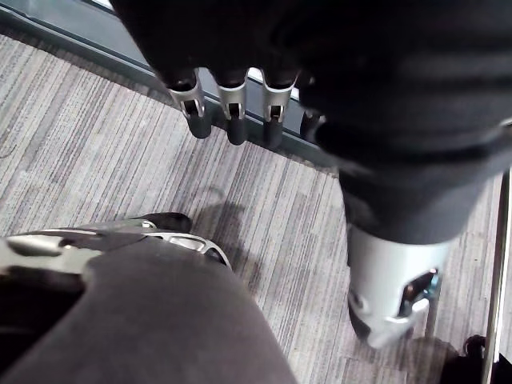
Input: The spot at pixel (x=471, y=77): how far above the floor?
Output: approx. 54.0 cm
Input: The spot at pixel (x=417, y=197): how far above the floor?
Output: approx. 52.3 cm
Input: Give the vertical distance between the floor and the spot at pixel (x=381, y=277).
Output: approx. 49.1 cm
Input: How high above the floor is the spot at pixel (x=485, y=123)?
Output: approx. 53.5 cm
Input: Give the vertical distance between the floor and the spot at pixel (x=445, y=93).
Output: approx. 53.7 cm
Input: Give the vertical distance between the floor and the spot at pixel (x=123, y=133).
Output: approx. 0.0 cm
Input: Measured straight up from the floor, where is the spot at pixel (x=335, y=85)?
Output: approx. 52.7 cm
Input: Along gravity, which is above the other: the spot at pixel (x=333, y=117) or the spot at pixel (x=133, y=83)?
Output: the spot at pixel (x=333, y=117)
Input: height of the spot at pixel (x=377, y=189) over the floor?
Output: approx. 51.8 cm
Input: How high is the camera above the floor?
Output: approx. 57.6 cm
